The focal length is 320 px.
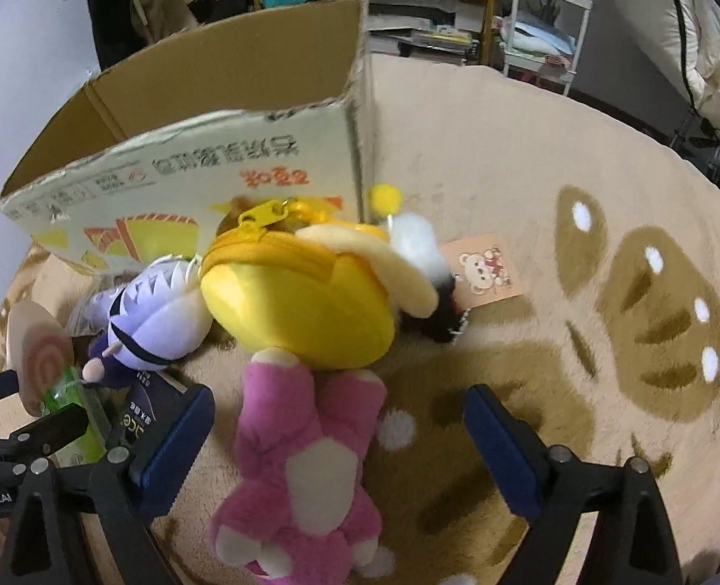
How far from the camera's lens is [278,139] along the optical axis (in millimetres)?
90

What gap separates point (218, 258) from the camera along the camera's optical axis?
0.348 feet

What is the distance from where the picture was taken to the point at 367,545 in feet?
0.366

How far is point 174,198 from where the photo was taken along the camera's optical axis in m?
0.114

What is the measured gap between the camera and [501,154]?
222mm

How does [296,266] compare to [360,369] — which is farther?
[360,369]

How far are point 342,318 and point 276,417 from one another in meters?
0.046

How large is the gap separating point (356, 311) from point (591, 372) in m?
0.148

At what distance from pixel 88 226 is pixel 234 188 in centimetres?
10.3

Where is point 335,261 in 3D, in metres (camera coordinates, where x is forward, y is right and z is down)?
(0.101, -0.008, -0.010)

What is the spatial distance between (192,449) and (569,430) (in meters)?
0.178

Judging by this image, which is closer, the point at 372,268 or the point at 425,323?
the point at 372,268

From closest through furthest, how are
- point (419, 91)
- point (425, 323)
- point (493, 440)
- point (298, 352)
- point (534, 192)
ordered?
point (493, 440)
point (298, 352)
point (425, 323)
point (534, 192)
point (419, 91)

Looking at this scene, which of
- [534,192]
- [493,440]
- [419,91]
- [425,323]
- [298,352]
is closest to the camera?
[493,440]

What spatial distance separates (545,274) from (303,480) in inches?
6.90

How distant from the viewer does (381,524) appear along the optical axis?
0.129 meters

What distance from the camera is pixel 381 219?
14.8 centimetres

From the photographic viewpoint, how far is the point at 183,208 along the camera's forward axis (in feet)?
0.399

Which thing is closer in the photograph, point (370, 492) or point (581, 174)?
point (370, 492)

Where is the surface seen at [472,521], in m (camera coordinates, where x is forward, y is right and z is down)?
(0.125, 0.059, 0.115)

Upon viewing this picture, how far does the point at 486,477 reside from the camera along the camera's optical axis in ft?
0.440

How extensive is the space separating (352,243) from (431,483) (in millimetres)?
121

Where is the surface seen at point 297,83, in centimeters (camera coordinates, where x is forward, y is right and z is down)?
(19.5, -4.3, -15.3)
